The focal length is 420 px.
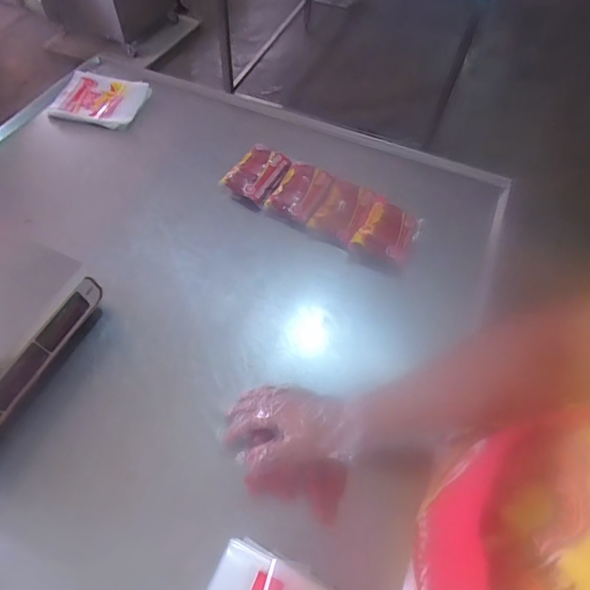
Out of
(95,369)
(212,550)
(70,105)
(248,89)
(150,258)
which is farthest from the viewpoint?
(248,89)

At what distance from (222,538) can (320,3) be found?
2.728 metres

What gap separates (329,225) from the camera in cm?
79.1

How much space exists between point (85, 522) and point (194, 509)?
145 mm

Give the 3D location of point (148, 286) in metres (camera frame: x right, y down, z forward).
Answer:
(-0.259, -0.014, 0.749)

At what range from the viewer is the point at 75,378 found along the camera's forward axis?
651 mm

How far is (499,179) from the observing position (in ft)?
2.931

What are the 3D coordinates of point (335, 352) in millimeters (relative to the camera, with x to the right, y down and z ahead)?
(66, 94, 693)

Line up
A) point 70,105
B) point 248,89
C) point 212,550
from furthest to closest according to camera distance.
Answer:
point 248,89 > point 70,105 > point 212,550

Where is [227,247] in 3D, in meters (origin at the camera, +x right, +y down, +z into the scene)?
(-0.128, -0.089, 0.793)

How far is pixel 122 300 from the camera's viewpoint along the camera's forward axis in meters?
0.732

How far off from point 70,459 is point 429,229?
0.875 meters

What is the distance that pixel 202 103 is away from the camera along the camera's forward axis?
41.48 inches

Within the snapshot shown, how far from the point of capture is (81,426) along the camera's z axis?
0.628 m

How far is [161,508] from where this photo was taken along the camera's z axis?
609 millimetres

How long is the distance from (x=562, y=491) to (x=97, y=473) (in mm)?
582

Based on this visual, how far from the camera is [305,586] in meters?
0.513

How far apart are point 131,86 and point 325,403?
890 millimetres

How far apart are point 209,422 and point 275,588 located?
0.792 ft

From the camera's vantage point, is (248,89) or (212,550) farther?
(248,89)

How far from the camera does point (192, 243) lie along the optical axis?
2.614ft

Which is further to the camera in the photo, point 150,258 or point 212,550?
point 150,258

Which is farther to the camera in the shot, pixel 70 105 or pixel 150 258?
pixel 70 105
